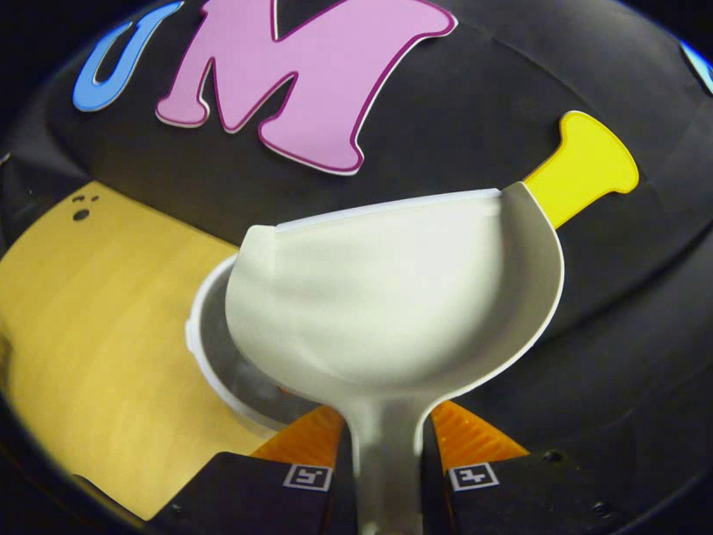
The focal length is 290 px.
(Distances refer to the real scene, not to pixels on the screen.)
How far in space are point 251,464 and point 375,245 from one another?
15.1 cm

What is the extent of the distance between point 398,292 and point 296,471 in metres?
0.12

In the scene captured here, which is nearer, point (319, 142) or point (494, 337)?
point (494, 337)

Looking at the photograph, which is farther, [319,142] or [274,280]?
[319,142]

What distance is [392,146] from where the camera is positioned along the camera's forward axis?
0.33 meters

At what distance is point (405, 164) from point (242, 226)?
0.33m

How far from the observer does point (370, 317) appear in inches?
6.43

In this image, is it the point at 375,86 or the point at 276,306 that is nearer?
the point at 276,306

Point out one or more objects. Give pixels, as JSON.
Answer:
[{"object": "desk", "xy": [90, 320]}]

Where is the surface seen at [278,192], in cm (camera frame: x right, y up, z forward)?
(-12.8, 13.6, 42.2)

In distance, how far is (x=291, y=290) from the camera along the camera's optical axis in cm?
17.9

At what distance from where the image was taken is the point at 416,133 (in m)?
0.31

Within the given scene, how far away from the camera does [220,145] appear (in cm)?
35.7

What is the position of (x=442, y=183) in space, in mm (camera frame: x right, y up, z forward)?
(117, 134, 359)

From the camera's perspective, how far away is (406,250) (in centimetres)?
17.1

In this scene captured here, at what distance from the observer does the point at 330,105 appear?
292 millimetres

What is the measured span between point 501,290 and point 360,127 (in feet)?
0.94

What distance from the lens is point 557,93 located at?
205 mm
